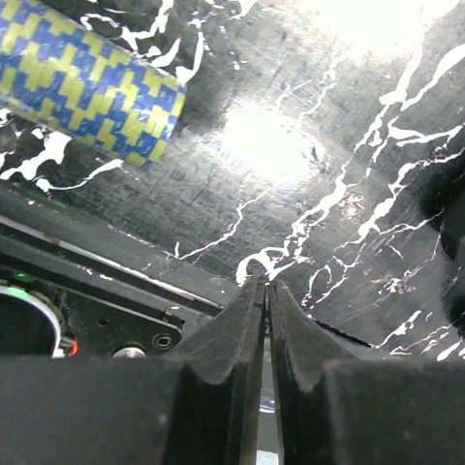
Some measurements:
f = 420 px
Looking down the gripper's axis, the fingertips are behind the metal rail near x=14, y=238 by 5.6 centimetres.
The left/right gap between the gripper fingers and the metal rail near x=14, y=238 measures 13.3 centimetres left.
